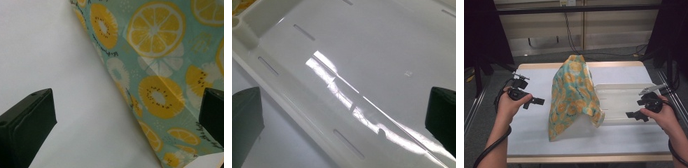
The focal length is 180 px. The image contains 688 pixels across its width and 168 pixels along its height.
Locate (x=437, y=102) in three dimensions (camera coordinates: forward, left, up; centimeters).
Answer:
(8.9, -4.3, -0.9)

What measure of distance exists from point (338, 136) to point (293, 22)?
0.459 feet

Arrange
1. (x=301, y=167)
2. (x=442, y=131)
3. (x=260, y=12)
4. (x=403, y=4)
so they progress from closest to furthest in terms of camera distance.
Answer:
1. (x=442, y=131)
2. (x=301, y=167)
3. (x=260, y=12)
4. (x=403, y=4)

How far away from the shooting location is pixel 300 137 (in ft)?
0.550

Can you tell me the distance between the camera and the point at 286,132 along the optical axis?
169 millimetres

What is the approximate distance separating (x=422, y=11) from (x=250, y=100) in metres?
0.202

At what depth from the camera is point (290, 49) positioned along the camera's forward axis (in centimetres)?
19.8

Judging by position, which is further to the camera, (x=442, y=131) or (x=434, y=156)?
(x=434, y=156)

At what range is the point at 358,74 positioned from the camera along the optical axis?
0.608 ft

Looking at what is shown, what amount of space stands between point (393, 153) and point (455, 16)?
157mm

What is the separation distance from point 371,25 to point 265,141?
163mm

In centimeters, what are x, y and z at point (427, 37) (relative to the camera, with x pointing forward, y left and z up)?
(19.6, -8.7, 4.9)

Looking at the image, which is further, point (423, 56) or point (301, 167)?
point (423, 56)

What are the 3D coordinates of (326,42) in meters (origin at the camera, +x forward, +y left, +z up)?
(0.199, 0.019, 0.046)

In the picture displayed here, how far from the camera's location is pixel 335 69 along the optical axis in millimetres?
188

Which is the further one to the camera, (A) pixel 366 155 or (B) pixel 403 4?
(B) pixel 403 4

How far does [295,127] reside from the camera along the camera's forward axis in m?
0.171

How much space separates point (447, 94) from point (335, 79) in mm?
114

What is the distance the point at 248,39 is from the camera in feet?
0.611

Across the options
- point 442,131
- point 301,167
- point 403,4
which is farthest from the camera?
point 403,4

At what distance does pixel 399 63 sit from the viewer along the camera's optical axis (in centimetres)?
18.8

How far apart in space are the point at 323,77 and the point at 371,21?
8.4cm

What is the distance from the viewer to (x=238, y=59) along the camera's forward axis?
15.8 cm
